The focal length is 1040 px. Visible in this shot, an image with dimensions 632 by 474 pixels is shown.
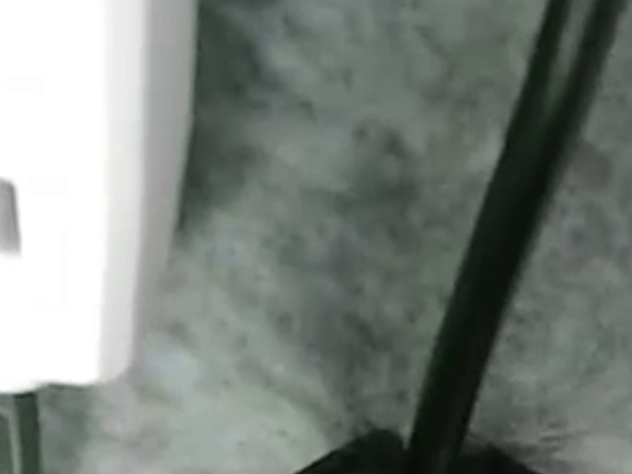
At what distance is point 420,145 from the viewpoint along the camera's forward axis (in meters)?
0.107

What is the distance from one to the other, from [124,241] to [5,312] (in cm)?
1.4

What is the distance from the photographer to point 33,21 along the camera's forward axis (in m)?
0.088

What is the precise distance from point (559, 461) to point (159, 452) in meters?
0.049

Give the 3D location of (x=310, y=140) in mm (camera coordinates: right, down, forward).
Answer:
(-1, -10, 109)

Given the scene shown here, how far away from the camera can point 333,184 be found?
0.111m

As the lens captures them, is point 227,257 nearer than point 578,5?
No

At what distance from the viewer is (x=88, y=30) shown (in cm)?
8.8

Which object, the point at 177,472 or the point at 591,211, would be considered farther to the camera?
the point at 177,472

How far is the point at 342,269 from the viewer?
0.380ft

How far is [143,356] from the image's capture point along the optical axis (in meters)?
0.124

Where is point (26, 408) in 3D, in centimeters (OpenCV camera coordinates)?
(-3.4, 2.0, 12.8)

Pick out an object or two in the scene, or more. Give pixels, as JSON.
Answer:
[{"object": "black cable", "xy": [530, 168]}]

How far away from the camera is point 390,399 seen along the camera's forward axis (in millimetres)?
124

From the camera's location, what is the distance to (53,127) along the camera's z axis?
92 mm

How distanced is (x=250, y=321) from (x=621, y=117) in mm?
48

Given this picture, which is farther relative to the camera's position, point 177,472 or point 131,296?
point 177,472
